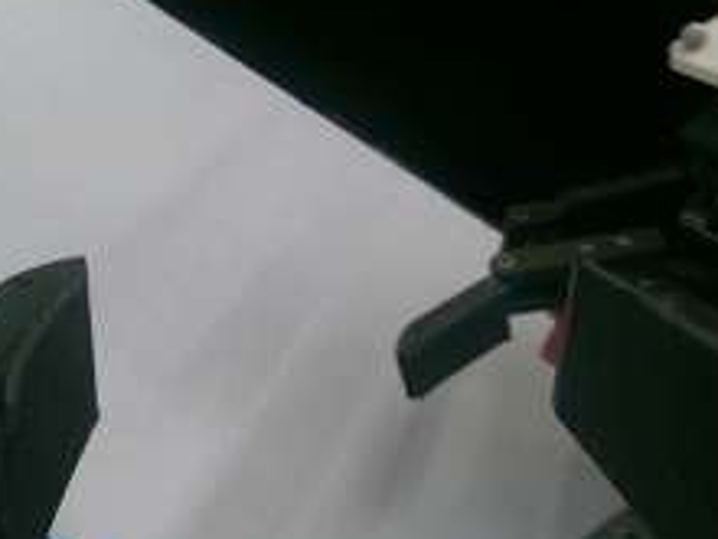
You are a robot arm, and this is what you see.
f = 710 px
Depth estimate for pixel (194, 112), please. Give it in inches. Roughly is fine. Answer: 14 in.
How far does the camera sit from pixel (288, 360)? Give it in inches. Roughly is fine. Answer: 11 in.
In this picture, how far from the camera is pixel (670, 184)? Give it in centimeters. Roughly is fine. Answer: 23 cm.
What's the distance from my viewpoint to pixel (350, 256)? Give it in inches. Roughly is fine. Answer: 14 in.
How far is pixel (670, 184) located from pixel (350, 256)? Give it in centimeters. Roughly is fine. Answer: 15 cm.
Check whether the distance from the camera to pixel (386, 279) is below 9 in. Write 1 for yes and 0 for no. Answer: 0
